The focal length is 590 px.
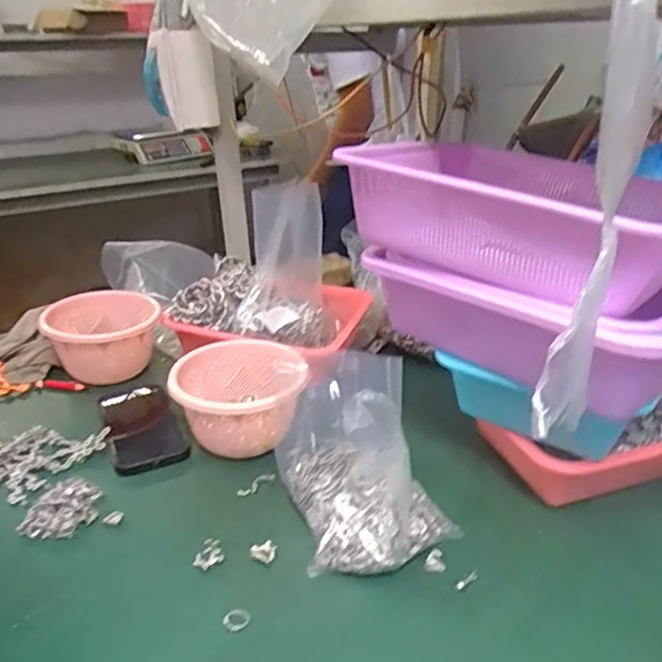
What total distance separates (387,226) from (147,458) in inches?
13.85

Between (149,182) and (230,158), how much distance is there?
0.906m

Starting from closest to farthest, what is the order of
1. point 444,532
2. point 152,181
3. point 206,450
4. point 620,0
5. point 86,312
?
1. point 620,0
2. point 444,532
3. point 206,450
4. point 86,312
5. point 152,181

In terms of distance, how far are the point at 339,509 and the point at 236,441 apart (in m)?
0.151

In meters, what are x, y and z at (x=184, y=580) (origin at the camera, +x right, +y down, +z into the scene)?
(-0.123, 0.210, 0.496)

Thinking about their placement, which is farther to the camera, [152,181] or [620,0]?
[152,181]

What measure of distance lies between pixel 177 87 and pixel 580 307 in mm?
731

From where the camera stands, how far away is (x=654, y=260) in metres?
0.395

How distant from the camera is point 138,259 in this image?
89.5 cm

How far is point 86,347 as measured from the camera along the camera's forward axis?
0.729 meters

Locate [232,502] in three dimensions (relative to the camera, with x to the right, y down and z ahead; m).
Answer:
(-0.098, 0.171, 0.587)

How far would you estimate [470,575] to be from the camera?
50.5 centimetres

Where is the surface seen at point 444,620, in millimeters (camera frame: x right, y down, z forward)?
(91, 231, 471)

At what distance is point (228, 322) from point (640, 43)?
25.52 inches

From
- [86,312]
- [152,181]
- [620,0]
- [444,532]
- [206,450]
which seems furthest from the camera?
[152,181]

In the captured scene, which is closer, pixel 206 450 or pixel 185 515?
pixel 185 515

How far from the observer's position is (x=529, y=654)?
44.7 centimetres

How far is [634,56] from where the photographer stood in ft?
0.815

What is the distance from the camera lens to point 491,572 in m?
0.511

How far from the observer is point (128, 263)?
89.9 cm

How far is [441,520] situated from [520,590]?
8.6 cm

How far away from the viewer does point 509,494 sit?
600 mm

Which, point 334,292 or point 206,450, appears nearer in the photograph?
point 206,450
